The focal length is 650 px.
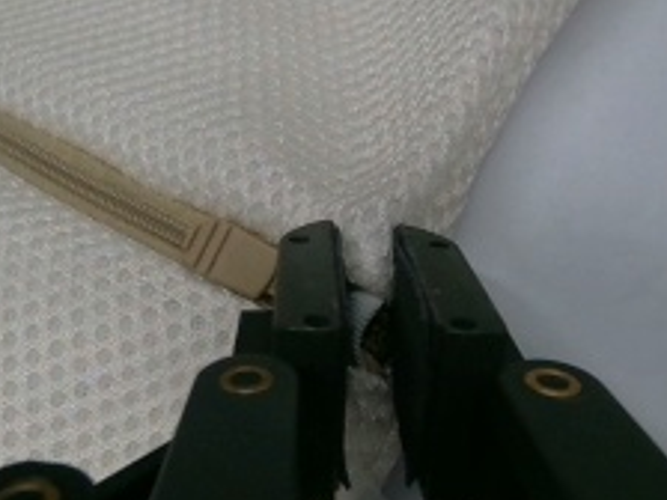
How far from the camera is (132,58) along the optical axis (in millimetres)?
141

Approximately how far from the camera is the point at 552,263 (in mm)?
117

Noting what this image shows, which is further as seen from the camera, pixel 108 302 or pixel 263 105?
pixel 263 105

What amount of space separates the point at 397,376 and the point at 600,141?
0.226ft

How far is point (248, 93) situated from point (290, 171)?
0.03 metres

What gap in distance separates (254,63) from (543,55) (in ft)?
0.19

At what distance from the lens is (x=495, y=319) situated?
7.5cm

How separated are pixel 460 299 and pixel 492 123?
0.05m

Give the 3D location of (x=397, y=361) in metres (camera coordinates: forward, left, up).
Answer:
(0.090, -0.009, -0.015)

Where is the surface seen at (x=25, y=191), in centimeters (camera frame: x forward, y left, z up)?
(12.7, 6.2, 1.2)

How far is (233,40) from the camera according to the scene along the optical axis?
142 mm

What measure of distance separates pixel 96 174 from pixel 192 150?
0.063 ft

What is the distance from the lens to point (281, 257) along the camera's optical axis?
0.302 ft

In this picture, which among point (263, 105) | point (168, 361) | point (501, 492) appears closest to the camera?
point (501, 492)

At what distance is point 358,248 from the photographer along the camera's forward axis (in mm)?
102

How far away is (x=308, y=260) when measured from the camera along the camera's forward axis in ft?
0.30

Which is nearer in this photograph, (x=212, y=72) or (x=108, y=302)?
(x=108, y=302)

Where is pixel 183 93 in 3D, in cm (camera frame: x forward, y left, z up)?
(13.0, 3.1, 3.2)

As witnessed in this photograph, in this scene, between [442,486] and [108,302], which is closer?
[442,486]

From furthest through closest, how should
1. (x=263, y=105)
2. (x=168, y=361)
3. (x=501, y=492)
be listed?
(x=263, y=105), (x=168, y=361), (x=501, y=492)

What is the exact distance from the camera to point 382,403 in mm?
94

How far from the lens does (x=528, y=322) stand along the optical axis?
0.11 metres

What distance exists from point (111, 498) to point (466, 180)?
76 millimetres
